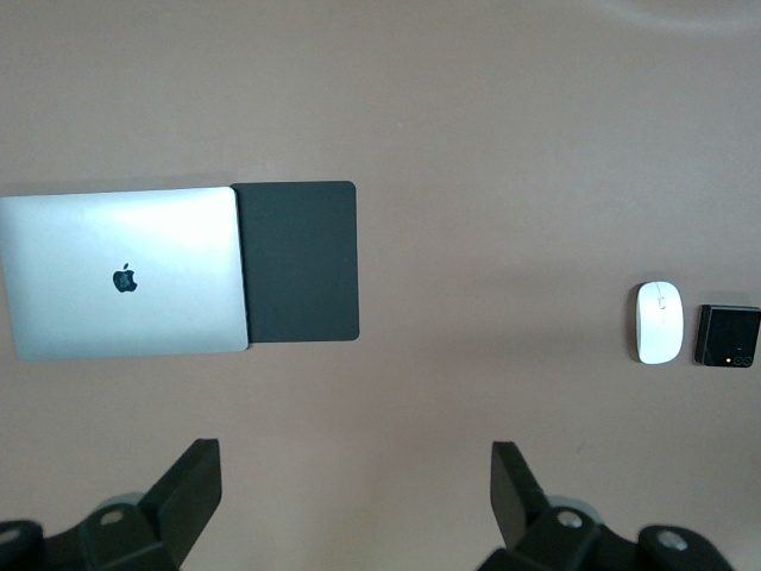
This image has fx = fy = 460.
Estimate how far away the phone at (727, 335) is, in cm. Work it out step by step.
Actual size ≈ 8.3 cm
Opposite edges: (725, 366), (730, 306)
Size in pixels = √((730 − 725)² + (366 − 306)²) = 60 px
Distance = focal length × actual size ÷ size in pixels = 460 × 8.3 ÷ 60 = 63.6 cm
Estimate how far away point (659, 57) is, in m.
0.580
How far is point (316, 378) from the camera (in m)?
0.621
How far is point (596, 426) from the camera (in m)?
0.644
